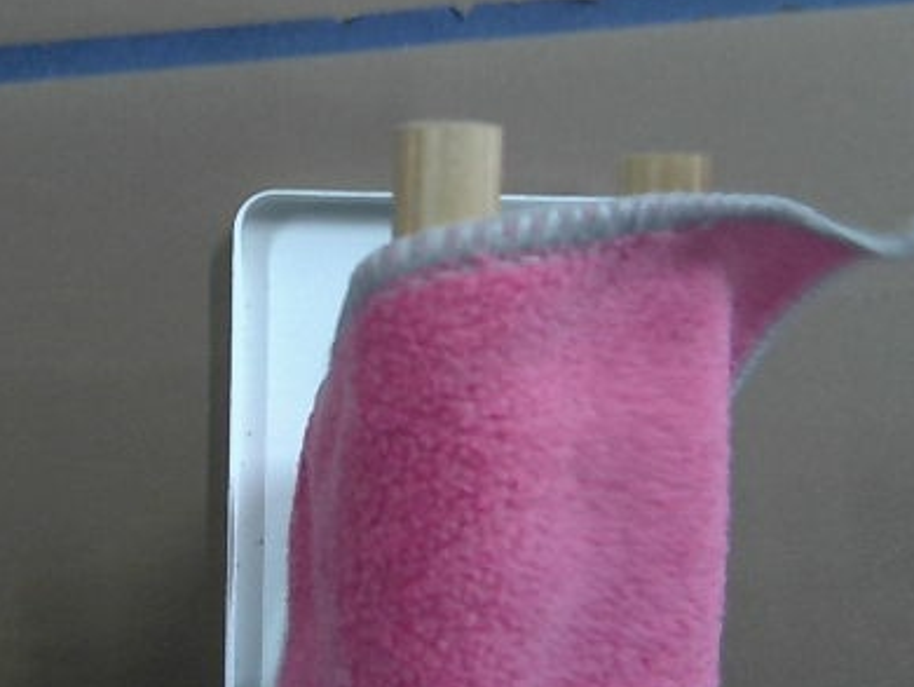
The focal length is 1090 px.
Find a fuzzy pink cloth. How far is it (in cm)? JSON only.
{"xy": [509, 526], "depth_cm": 14.9}
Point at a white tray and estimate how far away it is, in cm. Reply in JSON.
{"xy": [301, 240], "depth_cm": 28.4}
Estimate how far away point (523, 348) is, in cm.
15.3
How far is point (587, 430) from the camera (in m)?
0.157
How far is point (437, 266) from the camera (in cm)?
15.0
